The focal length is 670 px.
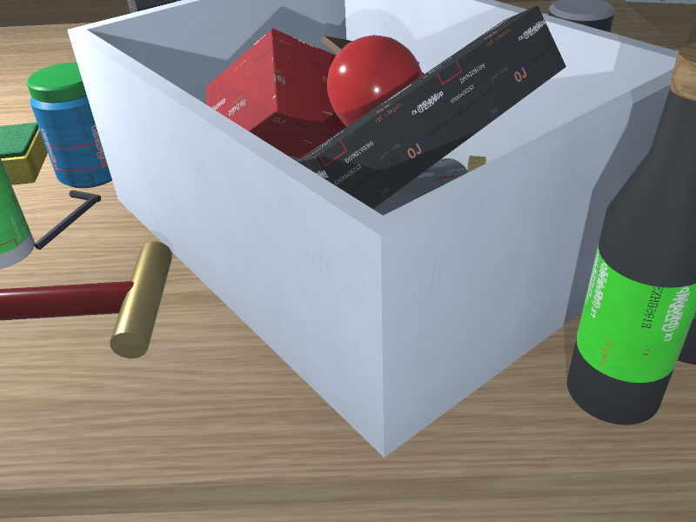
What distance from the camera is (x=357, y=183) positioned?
1.353 ft

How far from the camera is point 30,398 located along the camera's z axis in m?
0.467

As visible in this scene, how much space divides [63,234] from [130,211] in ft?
0.210

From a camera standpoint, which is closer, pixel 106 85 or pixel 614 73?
pixel 614 73

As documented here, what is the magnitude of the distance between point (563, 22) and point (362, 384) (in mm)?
333

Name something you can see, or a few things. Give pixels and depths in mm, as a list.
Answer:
- jar (68, 126): 640 mm
- box (438, 110): 432 mm
- hammer (103, 300): 517 mm
- hex key (70, 217): 635 mm

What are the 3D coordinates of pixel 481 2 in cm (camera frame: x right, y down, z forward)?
(11.5, -22.2, 57.5)

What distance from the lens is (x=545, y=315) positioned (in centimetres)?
47.2

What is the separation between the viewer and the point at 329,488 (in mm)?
412

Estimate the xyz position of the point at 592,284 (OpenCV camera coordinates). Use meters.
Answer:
(0.145, 0.014, 0.397)

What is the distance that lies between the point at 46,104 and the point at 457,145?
0.410 meters

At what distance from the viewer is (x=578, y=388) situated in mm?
436

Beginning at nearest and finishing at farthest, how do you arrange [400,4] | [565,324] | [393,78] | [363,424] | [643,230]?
[643,230]
[363,424]
[393,78]
[565,324]
[400,4]

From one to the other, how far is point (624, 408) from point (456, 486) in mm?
116

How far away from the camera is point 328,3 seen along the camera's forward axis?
2.312 feet

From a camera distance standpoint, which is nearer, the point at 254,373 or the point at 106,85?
the point at 254,373

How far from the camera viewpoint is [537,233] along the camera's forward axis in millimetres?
409

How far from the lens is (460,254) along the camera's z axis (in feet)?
1.194
